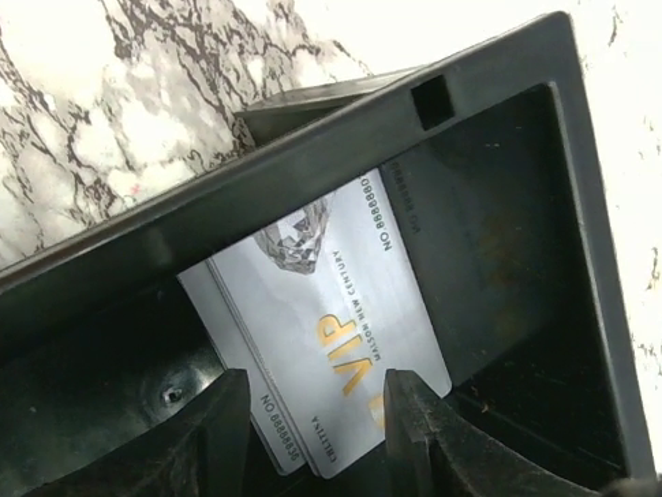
<question>Which is nearer the right edge of the frame, the VIP credit card seen at (318, 286) or the silvery-white credit card seen at (198, 281)?</question>
<answer>the VIP credit card</answer>
<question>For an arm entering from the left edge of the camera's view, which of the silvery-white credit card seen at (198, 281) or the VIP credit card seen at (318, 286) is first in line?</question>
<answer>the silvery-white credit card</answer>
